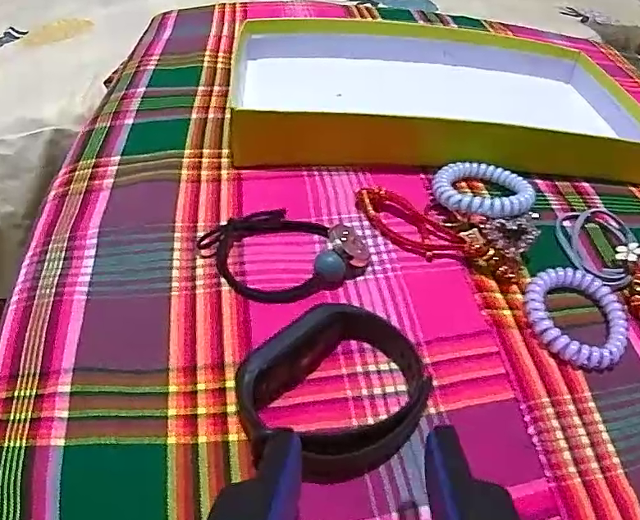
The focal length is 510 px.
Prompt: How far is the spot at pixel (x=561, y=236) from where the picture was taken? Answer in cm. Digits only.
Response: 23.4

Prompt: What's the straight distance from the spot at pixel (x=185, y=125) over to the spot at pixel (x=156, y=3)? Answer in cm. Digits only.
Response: 54.3

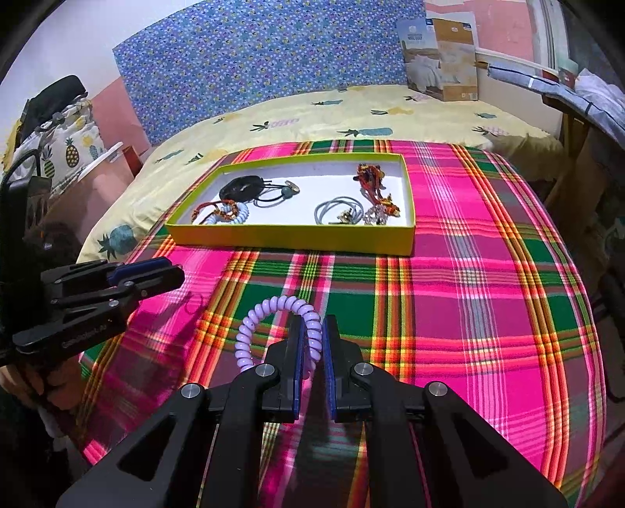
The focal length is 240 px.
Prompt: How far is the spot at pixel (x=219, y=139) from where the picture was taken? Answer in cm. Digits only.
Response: 85.5

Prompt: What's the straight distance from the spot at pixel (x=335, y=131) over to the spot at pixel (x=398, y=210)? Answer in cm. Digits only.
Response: 56.3

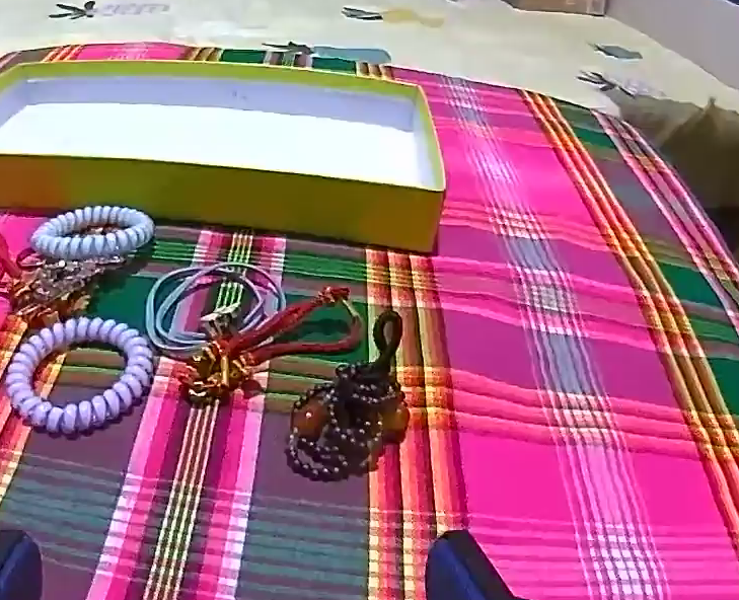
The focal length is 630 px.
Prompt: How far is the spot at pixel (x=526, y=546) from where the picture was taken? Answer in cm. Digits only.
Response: 18.1

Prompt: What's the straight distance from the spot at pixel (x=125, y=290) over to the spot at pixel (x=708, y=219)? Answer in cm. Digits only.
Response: 38.7

